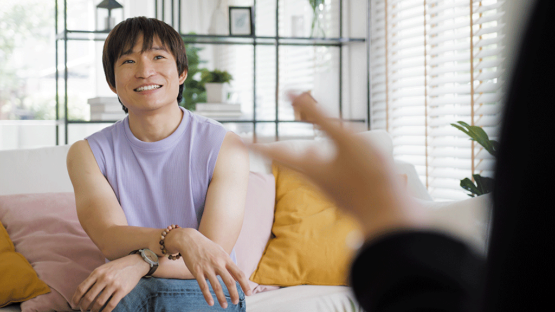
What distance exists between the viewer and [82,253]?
1442 millimetres

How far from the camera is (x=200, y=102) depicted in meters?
2.67

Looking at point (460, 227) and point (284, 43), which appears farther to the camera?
point (284, 43)

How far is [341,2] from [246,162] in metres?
1.86

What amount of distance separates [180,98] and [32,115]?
8.47ft

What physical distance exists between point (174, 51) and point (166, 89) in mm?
133

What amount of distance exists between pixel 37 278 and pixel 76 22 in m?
2.76

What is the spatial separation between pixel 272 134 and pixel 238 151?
102 centimetres

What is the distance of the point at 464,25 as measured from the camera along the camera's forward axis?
87.5 inches

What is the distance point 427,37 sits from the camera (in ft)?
8.16

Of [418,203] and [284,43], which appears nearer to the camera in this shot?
[418,203]

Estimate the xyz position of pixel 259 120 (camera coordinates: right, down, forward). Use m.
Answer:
(-0.10, -0.21, 2.73)

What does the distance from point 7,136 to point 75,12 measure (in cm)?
107

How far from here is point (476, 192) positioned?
173cm

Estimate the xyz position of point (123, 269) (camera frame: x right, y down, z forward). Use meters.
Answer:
(-0.36, 0.26, 1.06)

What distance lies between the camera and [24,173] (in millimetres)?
1658

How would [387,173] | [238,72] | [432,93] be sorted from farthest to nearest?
[238,72]
[432,93]
[387,173]

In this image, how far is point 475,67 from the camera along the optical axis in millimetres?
2137

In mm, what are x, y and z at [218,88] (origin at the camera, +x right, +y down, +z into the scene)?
(-330, -382, 2570)

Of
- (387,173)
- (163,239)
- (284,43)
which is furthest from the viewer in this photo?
(284,43)

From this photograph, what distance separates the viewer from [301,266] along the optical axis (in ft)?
5.16

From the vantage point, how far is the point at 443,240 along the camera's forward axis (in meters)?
0.31
